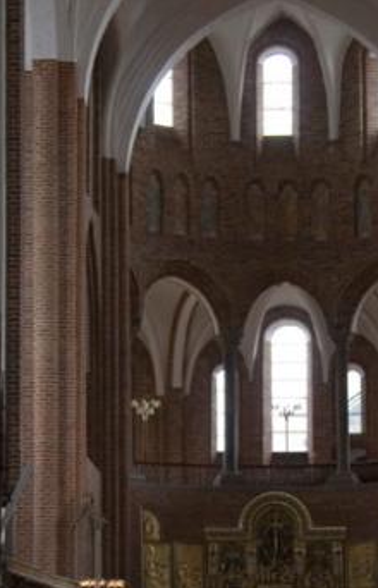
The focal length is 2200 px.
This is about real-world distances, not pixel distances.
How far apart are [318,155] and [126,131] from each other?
7188 millimetres

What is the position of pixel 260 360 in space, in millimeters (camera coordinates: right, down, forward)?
(1808, 1676, 55841)

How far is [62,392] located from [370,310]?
1908 centimetres

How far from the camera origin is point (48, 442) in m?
38.2

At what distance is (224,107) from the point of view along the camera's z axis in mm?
52737

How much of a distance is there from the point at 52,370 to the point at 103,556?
673 centimetres

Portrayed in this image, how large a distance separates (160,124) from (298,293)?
20.1 ft

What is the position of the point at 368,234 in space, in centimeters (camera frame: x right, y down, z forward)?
(420, -139, 5157)

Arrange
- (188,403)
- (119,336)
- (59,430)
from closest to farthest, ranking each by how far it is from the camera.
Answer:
(59,430)
(119,336)
(188,403)

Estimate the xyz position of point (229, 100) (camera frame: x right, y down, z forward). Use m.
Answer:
(0.96, -4.59, 52.71)

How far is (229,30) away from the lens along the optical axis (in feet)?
171

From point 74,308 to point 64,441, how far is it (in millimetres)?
2418

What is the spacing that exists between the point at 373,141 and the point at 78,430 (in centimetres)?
1542

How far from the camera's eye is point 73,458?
3878 cm

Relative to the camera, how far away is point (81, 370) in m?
39.9

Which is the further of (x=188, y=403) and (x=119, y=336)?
(x=188, y=403)

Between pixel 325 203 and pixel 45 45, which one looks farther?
pixel 325 203

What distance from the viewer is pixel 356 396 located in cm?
5713

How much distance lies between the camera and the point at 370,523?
161ft

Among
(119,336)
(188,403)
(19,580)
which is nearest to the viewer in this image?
(19,580)

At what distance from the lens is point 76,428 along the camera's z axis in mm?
39210

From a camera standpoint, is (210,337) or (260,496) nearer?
(260,496)

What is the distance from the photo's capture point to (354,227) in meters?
51.7
